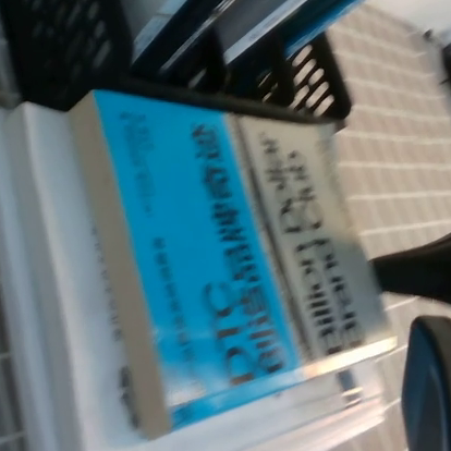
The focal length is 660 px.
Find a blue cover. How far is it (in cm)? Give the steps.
Position in the image: (160, 184)
Endpoints: (169, 103), (239, 404)
Size in pixels = √((239 - 169)² + (404 - 103)²) = 309 px
Real size ≈ 18.1 cm
Depth = focal length × real size / size in pixels = 660 × 18.1 / 309 = 38.7 cm
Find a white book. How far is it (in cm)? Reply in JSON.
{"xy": [73, 326], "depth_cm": 32.2}
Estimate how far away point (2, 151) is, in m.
0.353
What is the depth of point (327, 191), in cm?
50.2
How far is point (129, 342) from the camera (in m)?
0.328
